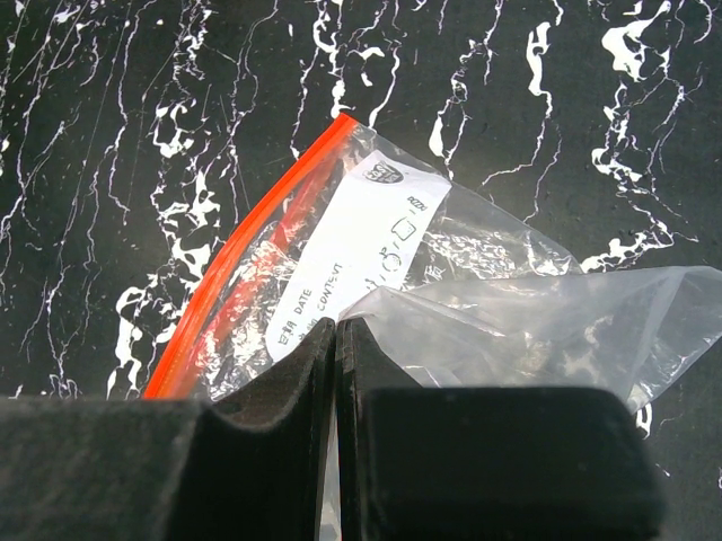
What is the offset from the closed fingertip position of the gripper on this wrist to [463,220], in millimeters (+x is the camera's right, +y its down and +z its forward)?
(69, -50, 118)

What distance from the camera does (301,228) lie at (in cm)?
22.5

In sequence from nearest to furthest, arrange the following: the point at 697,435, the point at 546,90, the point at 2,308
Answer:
the point at 697,435, the point at 546,90, the point at 2,308

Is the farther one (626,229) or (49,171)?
(49,171)

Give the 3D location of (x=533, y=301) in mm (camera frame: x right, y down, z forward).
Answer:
(97, 15, 250)

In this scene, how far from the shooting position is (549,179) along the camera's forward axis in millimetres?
267

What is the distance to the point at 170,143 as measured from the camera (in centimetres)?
30.6

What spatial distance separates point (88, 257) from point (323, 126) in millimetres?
182

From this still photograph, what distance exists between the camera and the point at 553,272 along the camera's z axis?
25.4cm

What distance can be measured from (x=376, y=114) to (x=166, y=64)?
16.0 cm

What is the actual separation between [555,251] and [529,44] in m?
0.138

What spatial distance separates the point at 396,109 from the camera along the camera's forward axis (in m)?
0.288

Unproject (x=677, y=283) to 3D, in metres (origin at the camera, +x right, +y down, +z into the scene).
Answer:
(0.179, 0.005, 0.249)

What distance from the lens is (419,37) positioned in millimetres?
295

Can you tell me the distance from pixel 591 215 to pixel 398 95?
0.466ft

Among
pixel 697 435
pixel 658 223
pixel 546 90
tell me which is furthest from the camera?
pixel 546 90

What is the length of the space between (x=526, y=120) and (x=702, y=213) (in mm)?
114

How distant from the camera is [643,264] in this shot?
0.826 feet

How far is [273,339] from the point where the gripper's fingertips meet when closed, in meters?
0.064

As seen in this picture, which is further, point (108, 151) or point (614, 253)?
point (108, 151)

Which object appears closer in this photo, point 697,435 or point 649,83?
point 697,435

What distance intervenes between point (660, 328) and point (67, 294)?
14.54 inches

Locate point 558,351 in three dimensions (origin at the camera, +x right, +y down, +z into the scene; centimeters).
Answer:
(11.0, 4.3, 24.7)

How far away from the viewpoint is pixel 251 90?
305 mm

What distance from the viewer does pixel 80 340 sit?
11.37 inches

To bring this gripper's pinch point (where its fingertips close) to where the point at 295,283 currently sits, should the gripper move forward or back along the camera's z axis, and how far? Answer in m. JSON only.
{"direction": "forward", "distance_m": 0.061}

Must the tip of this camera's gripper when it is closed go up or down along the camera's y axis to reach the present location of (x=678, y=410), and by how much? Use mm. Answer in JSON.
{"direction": "down", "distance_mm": 57}
